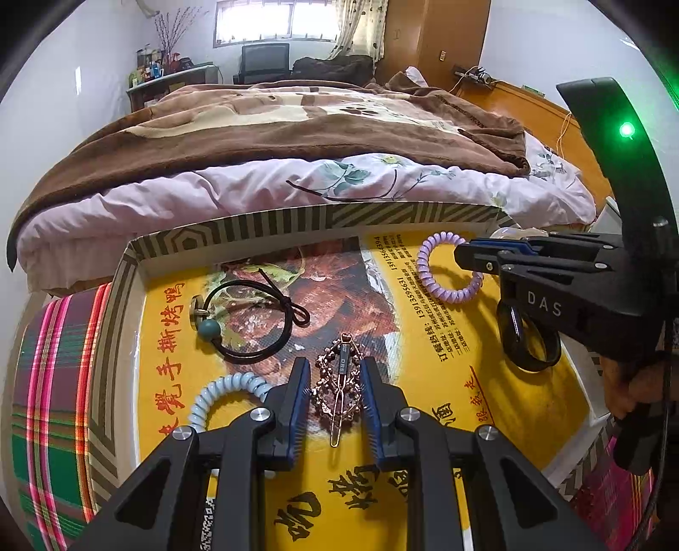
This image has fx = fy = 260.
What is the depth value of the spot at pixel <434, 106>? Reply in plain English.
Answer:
Roughly 109 cm.
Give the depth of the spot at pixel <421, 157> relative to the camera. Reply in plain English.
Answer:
Around 51 cm.
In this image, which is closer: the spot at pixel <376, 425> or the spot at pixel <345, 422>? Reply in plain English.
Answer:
I'd say the spot at pixel <376, 425>.
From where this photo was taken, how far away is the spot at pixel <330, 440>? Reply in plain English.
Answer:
Maybe 11 cm.
